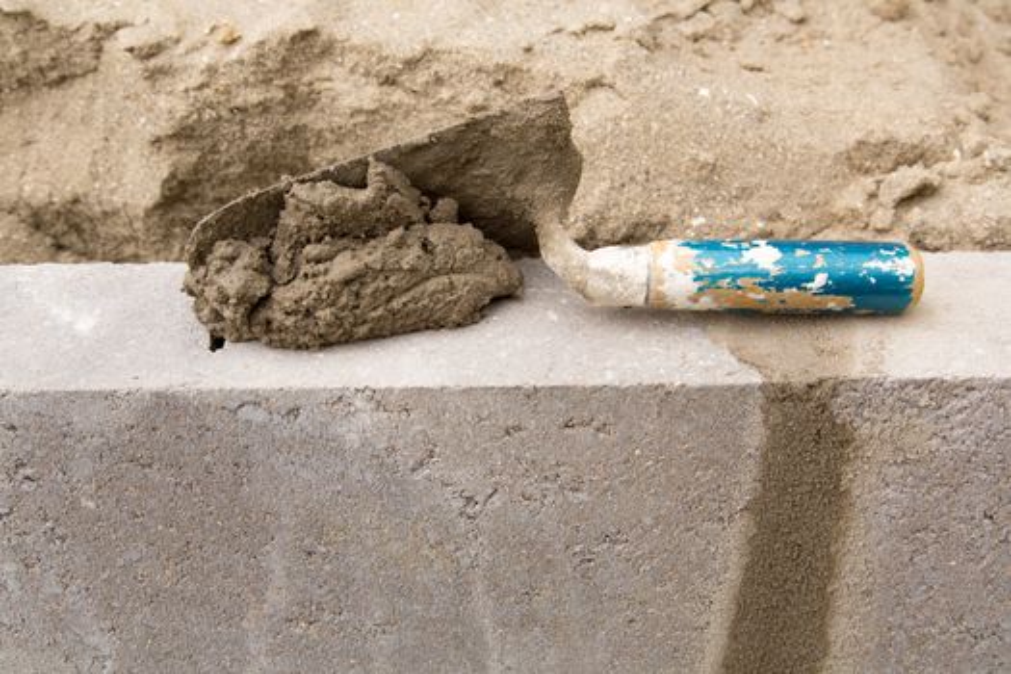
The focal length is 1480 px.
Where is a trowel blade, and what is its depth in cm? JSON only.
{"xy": [445, 164], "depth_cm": 58.9}
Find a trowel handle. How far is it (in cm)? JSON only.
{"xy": [759, 278], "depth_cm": 57.7}
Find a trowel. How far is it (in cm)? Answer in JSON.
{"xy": [534, 216], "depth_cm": 60.9}
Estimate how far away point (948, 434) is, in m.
0.582
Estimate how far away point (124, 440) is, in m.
0.585
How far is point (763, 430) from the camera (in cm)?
58.2
